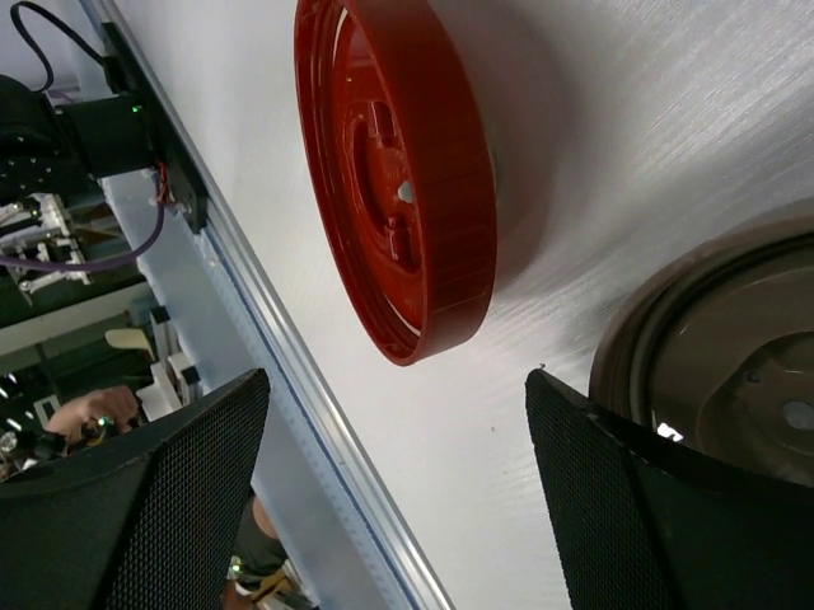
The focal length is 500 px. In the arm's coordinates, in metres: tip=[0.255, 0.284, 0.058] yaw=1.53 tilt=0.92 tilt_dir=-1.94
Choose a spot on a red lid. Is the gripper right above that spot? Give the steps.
Red lid: at (425, 304)
Where the gripper would land: (502, 317)
Error right in the picture ~ 0.011 m (measured in the arm's xy plane; from this camera angle, the point appears left of the landing spot)
Error up in the picture ~ 0.031 m
Picture right, in the arm's axes = (cos(yaw), sin(yaw)) = (cos(1.53), sin(1.53)) = (0.041, 0.999)
Picture up, in the arm's axes = (-sin(yaw), cos(yaw)) = (-0.999, 0.041)
Move = error right * picture right + error up * picture up = 0.011 * (0.041, 0.999) + 0.031 * (-0.999, 0.041) = (-0.031, 0.012) m
New position = tip + move = (0.255, 0.284) + (-0.031, 0.012) = (0.224, 0.296) m
Distance to move = sqrt((-0.031)**2 + 0.012**2) = 0.033 m
Lined up (within 0.02 m)? 0.033 >= 0.02, so no
